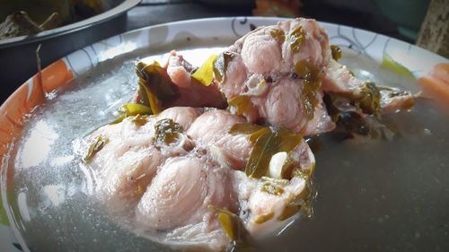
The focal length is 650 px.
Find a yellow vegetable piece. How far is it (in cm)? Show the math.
Position in the image: (206, 71)
Edge pixels: (200, 82), (214, 55)
Span in pixels = √((214 − 200)² + (82 − 55)²) = 30 px
Physical span ≈ 1.5 cm
Distance from the camera = focal length × physical span / span in pixels = 650 × 1.5 / 30 = 32.5 cm
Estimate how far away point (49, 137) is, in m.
0.32
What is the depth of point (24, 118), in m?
0.32
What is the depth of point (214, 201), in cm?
27.1
